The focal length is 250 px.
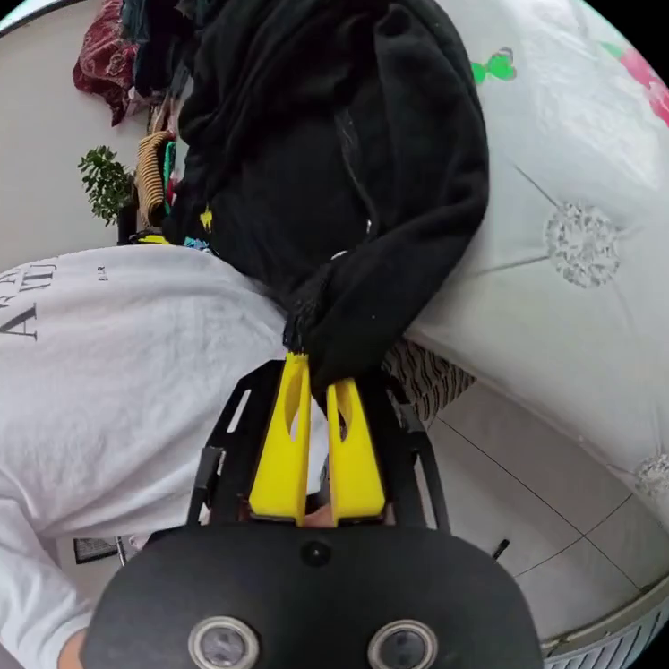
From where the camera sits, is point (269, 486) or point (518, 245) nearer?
point (269, 486)

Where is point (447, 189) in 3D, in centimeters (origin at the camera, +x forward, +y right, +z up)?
(11.9, 6.3, 7.9)

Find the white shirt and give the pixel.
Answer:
[108, 367]

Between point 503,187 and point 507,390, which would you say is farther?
point 507,390

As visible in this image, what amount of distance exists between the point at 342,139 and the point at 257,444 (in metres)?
0.186

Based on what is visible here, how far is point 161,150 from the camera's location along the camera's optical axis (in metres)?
0.669

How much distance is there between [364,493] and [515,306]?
0.115m

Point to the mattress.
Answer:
(592, 278)

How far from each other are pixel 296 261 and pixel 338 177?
0.086 metres

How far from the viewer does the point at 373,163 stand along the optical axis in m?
0.141

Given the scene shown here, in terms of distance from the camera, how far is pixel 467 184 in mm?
110

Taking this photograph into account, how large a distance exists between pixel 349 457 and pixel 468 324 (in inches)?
4.36

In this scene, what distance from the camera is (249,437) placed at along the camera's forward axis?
0.236ft

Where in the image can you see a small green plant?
(104, 181)

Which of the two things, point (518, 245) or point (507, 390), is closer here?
point (518, 245)

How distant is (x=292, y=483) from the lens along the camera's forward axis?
0.060 m

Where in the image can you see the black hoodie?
(341, 125)

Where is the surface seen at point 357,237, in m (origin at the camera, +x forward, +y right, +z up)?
(0.173, 0.017, 0.068)

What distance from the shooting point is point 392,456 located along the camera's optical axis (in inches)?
2.73

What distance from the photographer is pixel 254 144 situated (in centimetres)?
22.4

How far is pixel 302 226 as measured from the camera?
8.08 inches
